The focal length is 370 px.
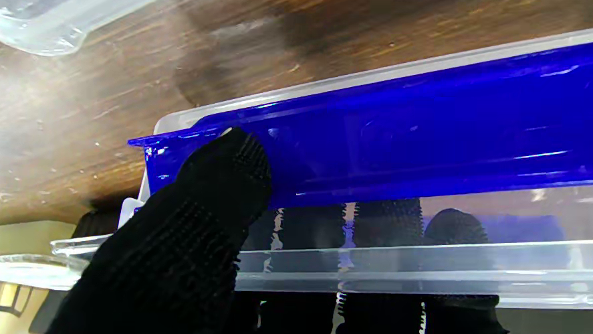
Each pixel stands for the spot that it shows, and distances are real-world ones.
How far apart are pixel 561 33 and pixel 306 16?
0.076 meters

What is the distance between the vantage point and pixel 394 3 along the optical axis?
110mm

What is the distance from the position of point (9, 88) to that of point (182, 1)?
4.19 inches

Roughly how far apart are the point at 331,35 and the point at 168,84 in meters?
0.070

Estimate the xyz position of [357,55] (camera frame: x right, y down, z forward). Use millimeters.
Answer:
(21, -38, 128)

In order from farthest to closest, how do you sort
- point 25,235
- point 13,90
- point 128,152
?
1. point 25,235
2. point 128,152
3. point 13,90

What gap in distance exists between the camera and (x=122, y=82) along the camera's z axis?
15.0 centimetres

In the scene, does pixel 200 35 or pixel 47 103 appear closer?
pixel 200 35

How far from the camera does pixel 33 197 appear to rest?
11.51 inches

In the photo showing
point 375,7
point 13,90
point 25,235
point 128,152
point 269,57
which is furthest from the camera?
point 25,235

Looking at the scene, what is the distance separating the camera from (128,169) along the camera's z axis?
8.97 inches

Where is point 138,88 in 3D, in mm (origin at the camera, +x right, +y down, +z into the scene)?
(-67, -33, 152)

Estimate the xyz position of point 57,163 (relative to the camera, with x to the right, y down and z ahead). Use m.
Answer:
(-0.156, -0.002, 0.229)

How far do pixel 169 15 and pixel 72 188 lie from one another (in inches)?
8.15

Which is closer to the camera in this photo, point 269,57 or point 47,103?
point 269,57

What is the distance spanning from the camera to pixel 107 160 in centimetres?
21.8

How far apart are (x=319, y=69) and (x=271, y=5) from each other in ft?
0.103

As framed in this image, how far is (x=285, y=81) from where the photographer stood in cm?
14.4

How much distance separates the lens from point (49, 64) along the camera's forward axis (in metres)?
0.143

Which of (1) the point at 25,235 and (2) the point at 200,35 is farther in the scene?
(1) the point at 25,235

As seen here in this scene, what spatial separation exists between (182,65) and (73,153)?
0.121 meters

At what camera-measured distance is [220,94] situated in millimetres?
153

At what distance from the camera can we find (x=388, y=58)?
0.129 meters
